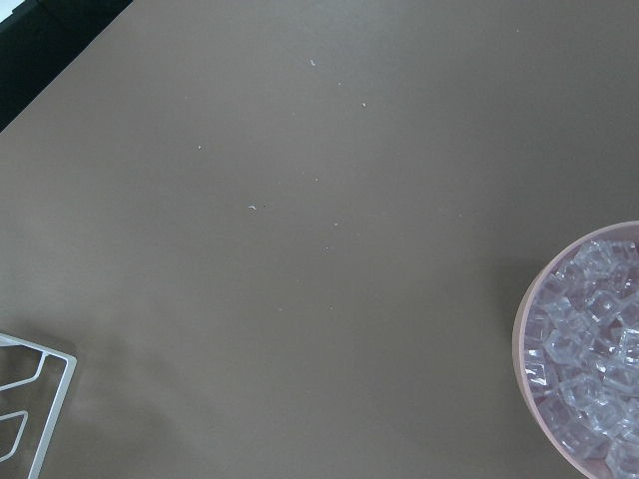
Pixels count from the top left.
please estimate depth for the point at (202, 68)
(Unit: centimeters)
Its depth is about 49 cm.
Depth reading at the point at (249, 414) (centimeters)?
It's roughly 43 cm from the lens.
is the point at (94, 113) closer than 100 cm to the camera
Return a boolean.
True
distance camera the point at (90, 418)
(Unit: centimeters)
44 cm, roughly.
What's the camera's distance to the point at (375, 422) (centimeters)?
42 cm or so.
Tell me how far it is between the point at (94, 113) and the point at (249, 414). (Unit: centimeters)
They're about 35 cm apart.
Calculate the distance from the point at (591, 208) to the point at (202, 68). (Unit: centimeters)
I get 41 cm.
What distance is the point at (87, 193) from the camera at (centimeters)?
Somewhere near 48 cm.
